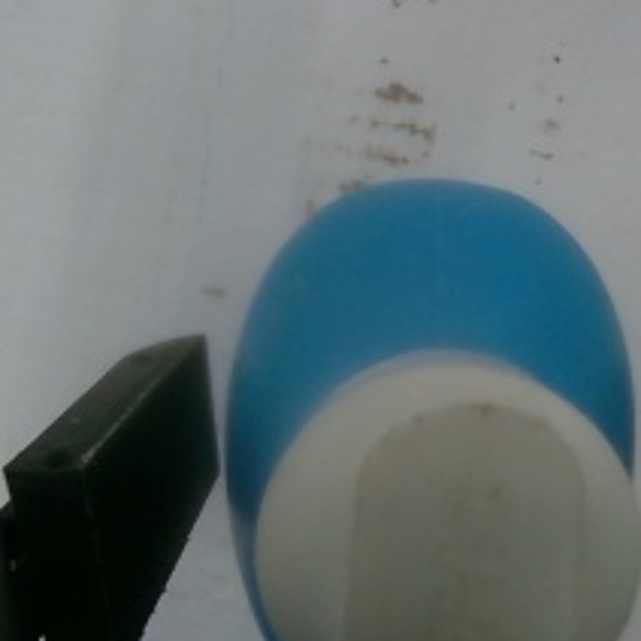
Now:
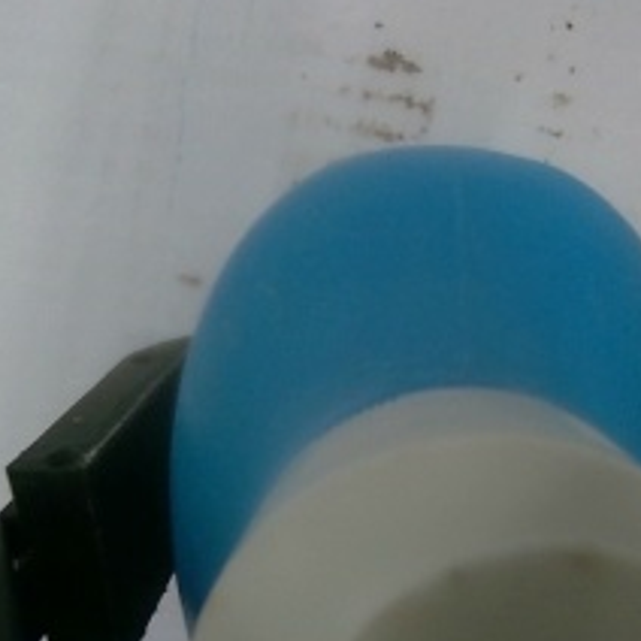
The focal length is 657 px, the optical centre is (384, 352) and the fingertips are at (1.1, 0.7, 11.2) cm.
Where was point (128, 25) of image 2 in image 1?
[157, 63]
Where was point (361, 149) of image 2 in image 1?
[369, 175]
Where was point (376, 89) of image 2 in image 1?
[383, 118]
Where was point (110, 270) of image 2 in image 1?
[141, 282]
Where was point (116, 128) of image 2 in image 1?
[146, 155]
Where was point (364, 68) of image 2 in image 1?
[371, 99]
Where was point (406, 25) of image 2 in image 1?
[410, 61]
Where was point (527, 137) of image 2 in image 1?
[520, 159]
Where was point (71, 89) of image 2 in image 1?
[104, 120]
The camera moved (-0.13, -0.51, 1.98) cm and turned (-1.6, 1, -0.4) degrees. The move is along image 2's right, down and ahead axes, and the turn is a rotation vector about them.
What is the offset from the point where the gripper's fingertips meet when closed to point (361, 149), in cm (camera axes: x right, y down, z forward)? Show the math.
Match in image 1: (369, 175)
Lens distortion: small
Without the rotation = (369, 175) rotated by (1.6, -1, 0.4) degrees = (359, 155)
Disparity in y = 155 - 149 = 6 px, too small to triangulate
Depth by eye ≈ 20.8 cm
Right of the camera = (x - centre x) · depth / focal length = (361 - 384) · 20.8 / 657 = -0.7 cm
Down from the camera = (y - centre y) · depth / focal length = (149 - 352) · 20.8 / 657 = -6.4 cm
From the fingertips = (right, down, depth) - fingertips = (-0.7, -6.4, 20.8) - (1.1, 0.7, 11.2) = (-1.8, -7.1, 9.6) cm
Between the fingers? no
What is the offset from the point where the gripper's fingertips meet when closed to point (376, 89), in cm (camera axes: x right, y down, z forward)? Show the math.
Match in image 1: (383, 118)
Lens distortion: small
Without the rotation = (383, 118) rotated by (1.6, -1, 0.4) degrees = (373, 97)
Disparity in y = 97 - 89 = 8 px, too small to triangulate
Depth by eye ≈ 20.5 cm
Right of the camera = (x - centre x) · depth / focal length = (376 - 384) · 20.5 / 657 = -0.2 cm
Down from the camera = (y - centre y) · depth / focal length = (89 - 352) · 20.5 / 657 = -8.2 cm
From the fingertips = (right, down, depth) - fingertips = (-0.2, -8.2, 20.5) - (1.1, 0.7, 11.2) = (-1.3, -8.9, 9.3) cm
Between the fingers? no
